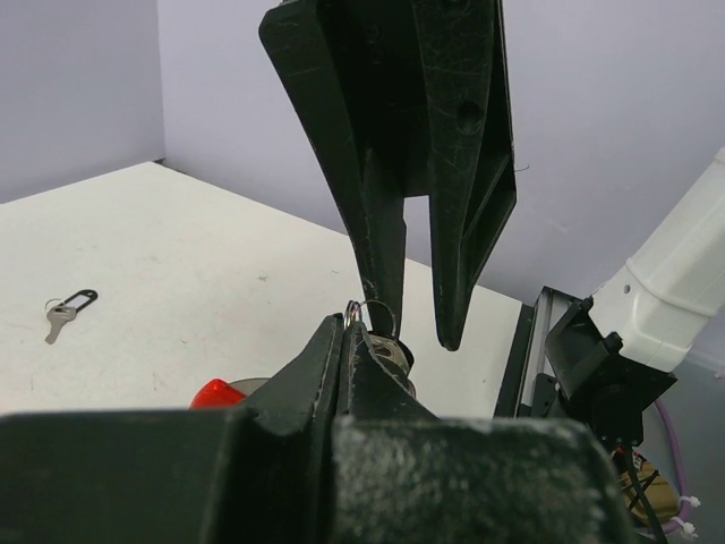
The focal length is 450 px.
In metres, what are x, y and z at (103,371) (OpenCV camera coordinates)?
(-0.238, 0.087, 0.409)

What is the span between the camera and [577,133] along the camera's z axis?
1.847 ft

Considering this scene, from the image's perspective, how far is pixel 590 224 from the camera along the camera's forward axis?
0.608 meters

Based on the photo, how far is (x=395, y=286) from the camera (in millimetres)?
172

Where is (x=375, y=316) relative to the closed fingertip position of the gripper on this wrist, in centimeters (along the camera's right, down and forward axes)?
(1.1, -0.2, 1.5)

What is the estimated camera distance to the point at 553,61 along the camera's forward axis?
538 mm

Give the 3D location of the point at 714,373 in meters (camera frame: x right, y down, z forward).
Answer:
(0.466, 0.127, 0.579)

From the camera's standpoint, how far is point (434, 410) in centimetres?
44.1

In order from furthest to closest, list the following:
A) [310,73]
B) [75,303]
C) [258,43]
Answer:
[258,43], [75,303], [310,73]

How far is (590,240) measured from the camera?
0.618 metres

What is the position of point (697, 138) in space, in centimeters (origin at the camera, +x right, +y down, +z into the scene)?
(39.5, -16.2, 51.5)

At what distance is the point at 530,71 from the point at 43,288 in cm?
62.9

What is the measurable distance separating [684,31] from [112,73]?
30.73 inches

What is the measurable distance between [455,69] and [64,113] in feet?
2.400

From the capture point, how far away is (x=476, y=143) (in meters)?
0.140

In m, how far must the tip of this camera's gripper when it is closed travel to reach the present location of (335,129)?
0.068

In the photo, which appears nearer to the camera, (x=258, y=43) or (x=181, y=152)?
(x=258, y=43)

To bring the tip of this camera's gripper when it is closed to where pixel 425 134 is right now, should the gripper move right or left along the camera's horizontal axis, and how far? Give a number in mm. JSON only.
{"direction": "right", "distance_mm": 31}

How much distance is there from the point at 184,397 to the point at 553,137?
1.750 ft

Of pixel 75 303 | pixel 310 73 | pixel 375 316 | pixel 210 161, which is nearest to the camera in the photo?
pixel 310 73

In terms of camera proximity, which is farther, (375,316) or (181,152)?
(181,152)

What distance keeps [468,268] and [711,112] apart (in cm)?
51.7

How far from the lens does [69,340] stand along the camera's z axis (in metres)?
0.433

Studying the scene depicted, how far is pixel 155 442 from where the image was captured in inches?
1.28

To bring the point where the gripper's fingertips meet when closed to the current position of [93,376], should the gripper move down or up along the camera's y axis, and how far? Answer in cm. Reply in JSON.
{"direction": "down", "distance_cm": 7.4}

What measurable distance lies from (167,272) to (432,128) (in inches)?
19.29

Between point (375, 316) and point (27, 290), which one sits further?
point (27, 290)
